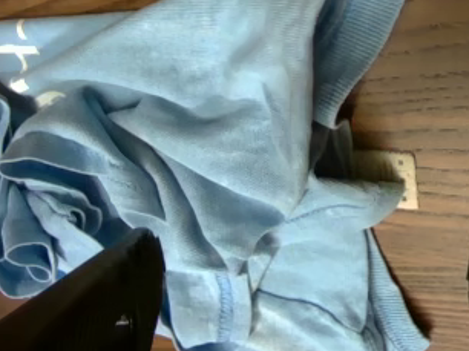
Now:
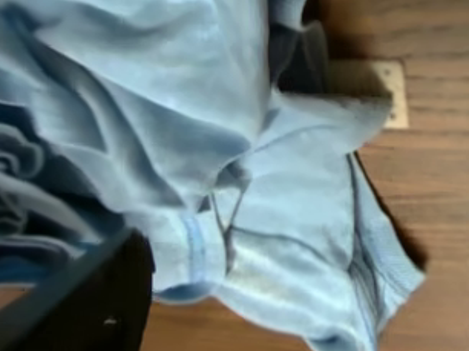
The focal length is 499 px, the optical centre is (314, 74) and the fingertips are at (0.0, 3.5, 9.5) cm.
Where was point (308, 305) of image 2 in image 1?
out of view
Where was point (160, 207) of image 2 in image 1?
[204, 269]
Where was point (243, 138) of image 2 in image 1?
[279, 213]
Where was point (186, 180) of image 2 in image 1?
[230, 246]
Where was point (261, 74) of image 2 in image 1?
[303, 164]
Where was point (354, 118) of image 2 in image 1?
[373, 200]
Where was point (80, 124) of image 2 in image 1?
[146, 195]
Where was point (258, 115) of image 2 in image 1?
[296, 196]
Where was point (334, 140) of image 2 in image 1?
[355, 217]
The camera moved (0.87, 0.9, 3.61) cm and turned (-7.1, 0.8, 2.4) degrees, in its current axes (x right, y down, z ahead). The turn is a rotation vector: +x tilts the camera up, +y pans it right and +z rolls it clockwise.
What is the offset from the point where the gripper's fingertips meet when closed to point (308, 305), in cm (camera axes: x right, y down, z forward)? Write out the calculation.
Match in image 1: out of view, so can't triangulate
Estimated depth ~ 21.7 cm
Right of the camera = (x - centre x) * depth / focal length = (308 - 314) * 21.7 / 499 = -0.3 cm
Down from the camera = (y - centre y) * depth / focal length = (305 - 74) * 21.7 / 499 = 10.0 cm
Offset = (right, down, depth) - fingertips = (-0.3, 10.0, 21.7) - (0.0, 3.5, 9.5) = (-0.3, 6.5, 12.2) cm
Between the fingers? no
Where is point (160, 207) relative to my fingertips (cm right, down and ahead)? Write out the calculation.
Match in image 1: (204, 269)
Lens distortion: small
Without the rotation = (204, 269) rotated by (7.1, -0.8, -2.4) degrees = (208, 205)
Parallax in x = 208 - 160 = 48 px
Pixels from centre = 208 - 314 = -106 px
Depth = (focal length * move right - pixels from centre * move ahead) / parallax = (499 * 0.87 - (-106) * 3.61) / 48 = (434.13 - (-382.66)) / 48 = 816.79 / 48 = 17.0 cm
Right of the camera = (x - centre x) * depth / focal length = (160 - 314) * 17.0 / 499 = -5.2 cm
Down from the camera = (y - centre y) * depth / focal length = (207 - 74) * 17.0 / 499 = 4.5 cm
Offset = (right, down, depth) - fingertips = (-5.2, 4.5, 17.0) - (0.0, 3.5, 9.5) = (-5.2, 1.0, 7.5) cm
Between the fingers? no
